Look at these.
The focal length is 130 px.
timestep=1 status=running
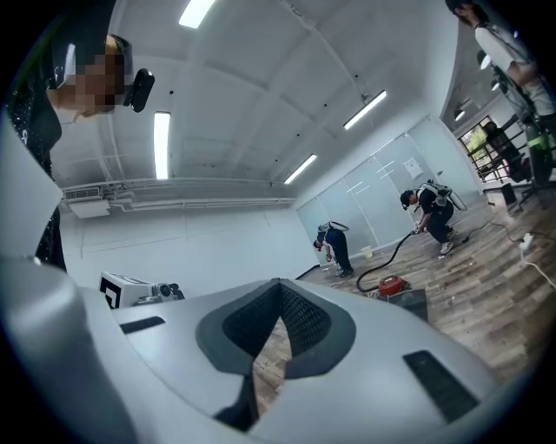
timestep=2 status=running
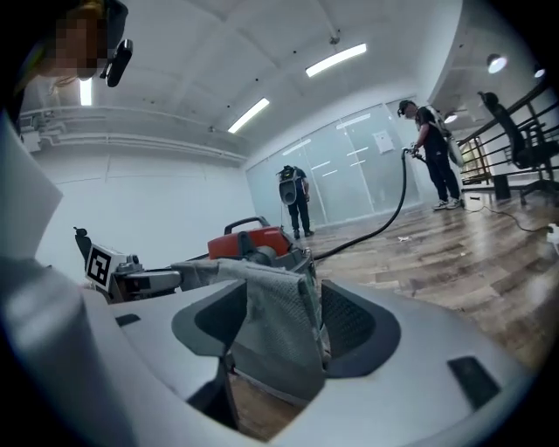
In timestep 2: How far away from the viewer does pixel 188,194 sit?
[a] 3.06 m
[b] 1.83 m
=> a
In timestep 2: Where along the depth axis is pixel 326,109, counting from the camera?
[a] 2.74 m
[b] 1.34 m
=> a
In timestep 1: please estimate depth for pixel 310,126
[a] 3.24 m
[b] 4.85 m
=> a
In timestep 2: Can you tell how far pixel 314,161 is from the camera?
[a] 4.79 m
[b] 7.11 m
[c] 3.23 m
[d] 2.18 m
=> c
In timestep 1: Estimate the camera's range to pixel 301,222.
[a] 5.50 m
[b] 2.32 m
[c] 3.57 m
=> a
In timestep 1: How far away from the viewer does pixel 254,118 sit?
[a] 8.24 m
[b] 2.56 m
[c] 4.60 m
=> b
